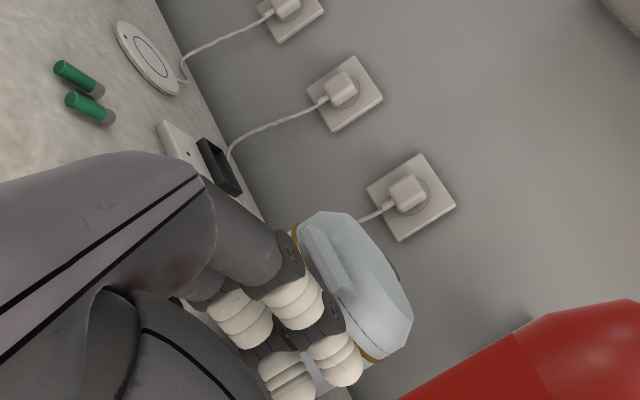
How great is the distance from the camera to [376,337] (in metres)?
0.462

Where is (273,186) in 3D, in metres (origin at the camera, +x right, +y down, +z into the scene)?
(-0.065, -0.019, 0.800)

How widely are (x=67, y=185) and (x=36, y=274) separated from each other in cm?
2.5

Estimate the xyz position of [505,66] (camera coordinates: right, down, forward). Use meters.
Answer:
(0.233, -0.168, 0.725)

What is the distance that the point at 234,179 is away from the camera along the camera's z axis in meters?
0.667

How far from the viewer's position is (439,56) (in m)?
0.762

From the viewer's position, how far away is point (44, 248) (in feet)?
0.225

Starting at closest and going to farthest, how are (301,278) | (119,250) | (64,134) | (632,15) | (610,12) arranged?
(119,250), (301,278), (64,134), (632,15), (610,12)

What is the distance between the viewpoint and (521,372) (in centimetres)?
25.8

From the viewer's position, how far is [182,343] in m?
0.077

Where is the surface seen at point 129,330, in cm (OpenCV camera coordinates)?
(-2.5, 1.7, 7.5)

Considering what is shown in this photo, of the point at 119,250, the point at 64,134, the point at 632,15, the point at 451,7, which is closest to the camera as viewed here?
the point at 119,250

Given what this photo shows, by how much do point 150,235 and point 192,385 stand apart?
28mm

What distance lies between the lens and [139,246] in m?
0.089

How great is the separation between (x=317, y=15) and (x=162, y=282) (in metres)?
0.803

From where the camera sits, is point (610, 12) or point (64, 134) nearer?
point (64, 134)

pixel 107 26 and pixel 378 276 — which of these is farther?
pixel 107 26

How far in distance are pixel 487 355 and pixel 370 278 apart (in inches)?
7.09

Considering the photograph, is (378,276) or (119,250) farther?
(378,276)

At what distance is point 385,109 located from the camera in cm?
77.0

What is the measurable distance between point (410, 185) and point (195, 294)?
548 mm

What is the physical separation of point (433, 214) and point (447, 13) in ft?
0.926

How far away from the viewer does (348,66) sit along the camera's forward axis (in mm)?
799
